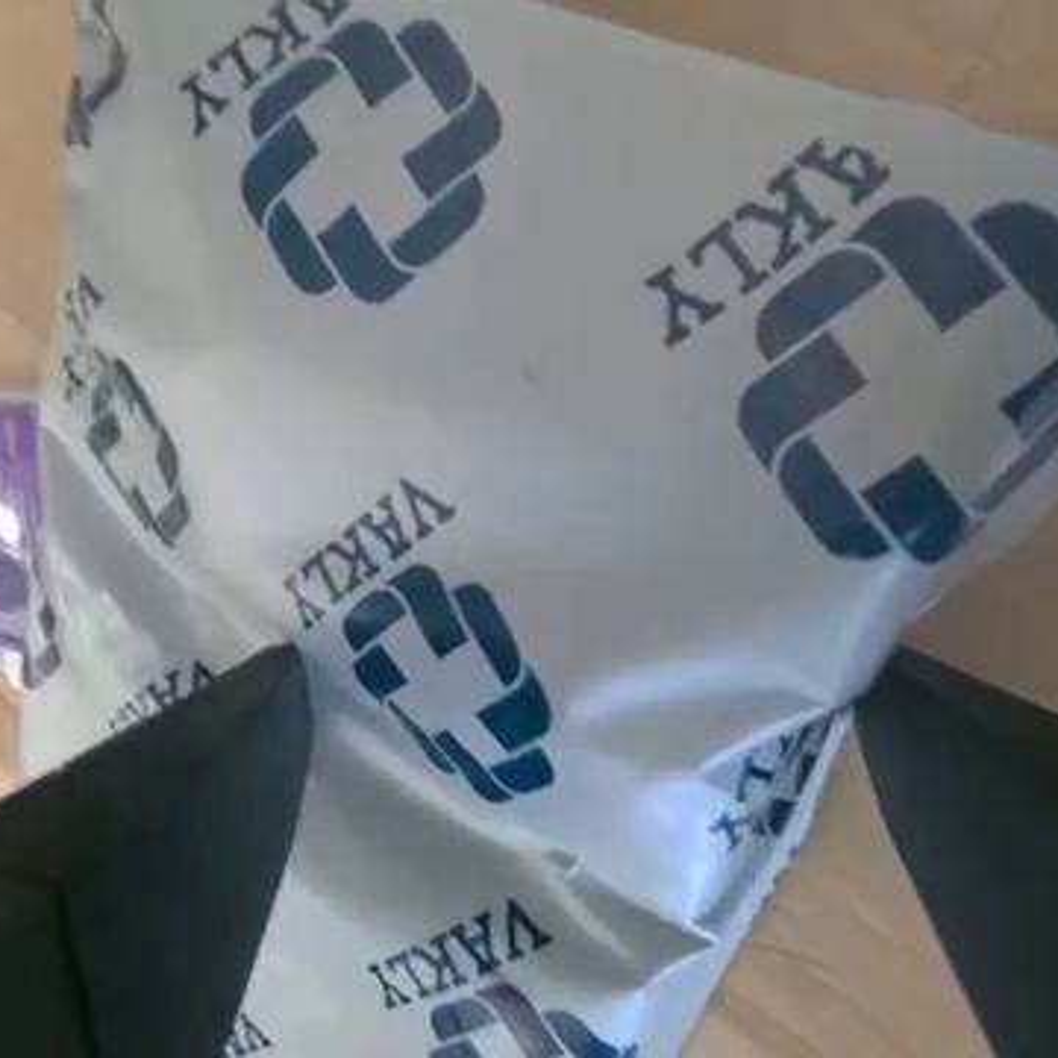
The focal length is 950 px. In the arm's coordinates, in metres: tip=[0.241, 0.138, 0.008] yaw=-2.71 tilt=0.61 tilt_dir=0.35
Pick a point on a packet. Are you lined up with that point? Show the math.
Packet: pixel (548, 824)
Where the gripper would land, going straight down: (609, 688)
Error right in the picture ≈ 0.001 m
Error up in the picture ≈ -0.010 m
Picture right, in the arm's axes = (cos(yaw), sin(yaw)) = (cos(-2.71), sin(-2.71)) = (-0.908, -0.418)
Picture up, in the arm's axes = (-sin(yaw), cos(yaw)) = (0.418, -0.908)
Move = error right × picture right + error up × picture up = 0.001 × (-0.908, -0.418) + (-0.010) × (0.418, -0.908) = (-0.005, 0.009) m
New position = tip + move = (0.241, 0.138) + (-0.005, 0.009) = (0.236, 0.147) m
Length of the move = √((-0.005)² + 0.009²) = 0.010 m
Lined up (within 0.02 m)? 0.010 < 0.02, so yes
